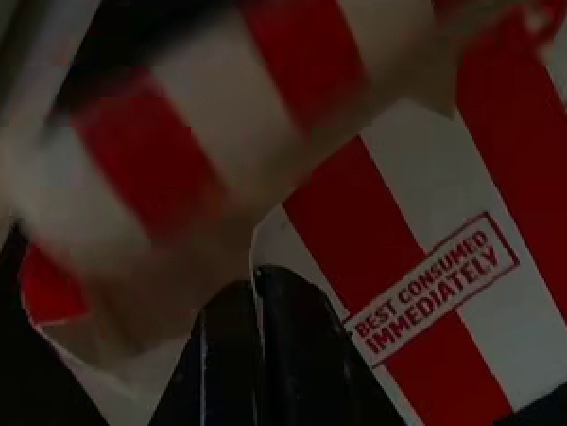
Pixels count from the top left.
Between the point at x=377, y=307 and the point at x=27, y=31, which is further from where the shot was taken? Answer: the point at x=27, y=31
I'm trying to figure out if the point at x=481, y=307 or the point at x=108, y=379 is closer to the camera. Which? Answer: the point at x=108, y=379
Distance of the point at x=390, y=237 from the lens? Round it. Answer: around 14cm
In this picture, how far from the camera is the point at x=556, y=349? Round it. Answer: around 17cm
What's the depth of the point at x=412, y=300 in this frame? Round it. Answer: around 15cm
